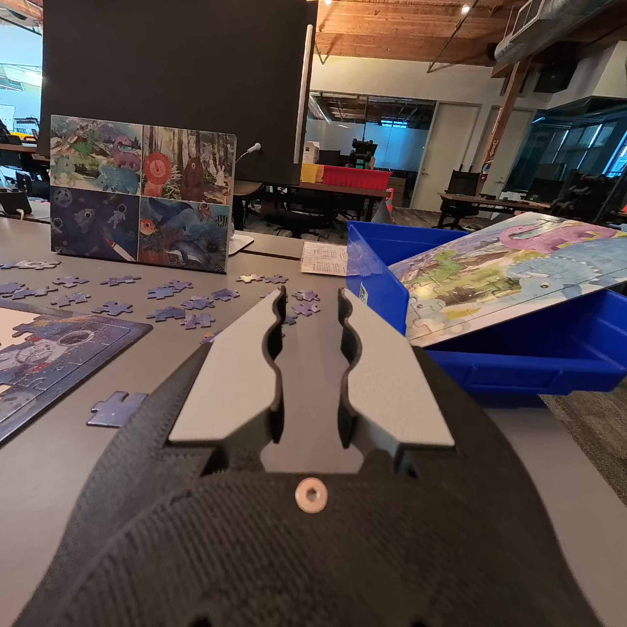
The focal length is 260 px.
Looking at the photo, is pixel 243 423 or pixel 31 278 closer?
pixel 243 423

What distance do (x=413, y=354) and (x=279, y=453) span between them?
142 millimetres

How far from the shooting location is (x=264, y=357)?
3.43 inches

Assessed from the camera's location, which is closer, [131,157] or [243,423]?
[243,423]

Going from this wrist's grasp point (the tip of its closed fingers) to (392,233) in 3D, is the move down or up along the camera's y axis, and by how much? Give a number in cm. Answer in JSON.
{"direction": "up", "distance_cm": 12.1}

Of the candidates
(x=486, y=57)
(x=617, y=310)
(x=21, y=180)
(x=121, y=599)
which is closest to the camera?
(x=121, y=599)

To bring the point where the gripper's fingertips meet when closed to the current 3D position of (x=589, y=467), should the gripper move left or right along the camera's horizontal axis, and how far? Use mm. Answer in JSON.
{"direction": "right", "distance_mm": 210}

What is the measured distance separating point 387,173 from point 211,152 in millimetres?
1419

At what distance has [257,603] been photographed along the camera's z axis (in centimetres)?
3.8

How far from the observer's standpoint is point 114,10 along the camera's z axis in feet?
1.414

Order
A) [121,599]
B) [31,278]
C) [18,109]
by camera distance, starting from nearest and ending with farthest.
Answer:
1. [121,599]
2. [31,278]
3. [18,109]

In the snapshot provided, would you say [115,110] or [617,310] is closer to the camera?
[617,310]

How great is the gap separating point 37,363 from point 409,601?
1.073 feet

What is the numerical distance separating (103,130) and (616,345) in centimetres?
71.8

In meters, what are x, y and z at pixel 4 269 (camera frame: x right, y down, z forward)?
(-0.456, -0.065, 0.389)

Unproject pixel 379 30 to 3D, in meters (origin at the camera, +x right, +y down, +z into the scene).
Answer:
(1.191, -5.092, 4.739)

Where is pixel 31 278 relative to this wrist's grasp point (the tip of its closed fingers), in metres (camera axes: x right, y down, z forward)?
(-0.400, -0.035, 0.220)

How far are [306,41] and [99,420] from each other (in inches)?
23.40

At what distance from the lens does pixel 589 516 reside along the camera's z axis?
170 mm

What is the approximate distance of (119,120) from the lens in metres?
0.451

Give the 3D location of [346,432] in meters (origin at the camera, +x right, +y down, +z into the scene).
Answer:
(0.010, 0.035, 0.077)

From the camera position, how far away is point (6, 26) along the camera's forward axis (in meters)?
4.492

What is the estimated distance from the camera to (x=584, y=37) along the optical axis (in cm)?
407.9

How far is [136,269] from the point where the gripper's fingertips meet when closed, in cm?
41.0

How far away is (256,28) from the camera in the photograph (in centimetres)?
42.7

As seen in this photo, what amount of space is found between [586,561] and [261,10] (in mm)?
726

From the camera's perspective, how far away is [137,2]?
0.427 meters
